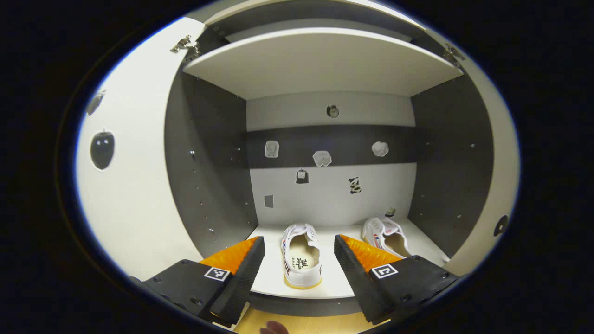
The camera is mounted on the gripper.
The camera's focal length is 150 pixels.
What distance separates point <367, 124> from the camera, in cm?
Maybe 34 cm.
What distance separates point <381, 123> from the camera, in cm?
It's roughly 34 cm from the lens.
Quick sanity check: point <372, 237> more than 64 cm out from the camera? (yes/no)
no
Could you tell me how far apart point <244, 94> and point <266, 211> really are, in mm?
387 mm or so.
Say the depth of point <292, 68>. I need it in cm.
Depth: 23 cm.
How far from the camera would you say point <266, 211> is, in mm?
Approximately 424 mm.
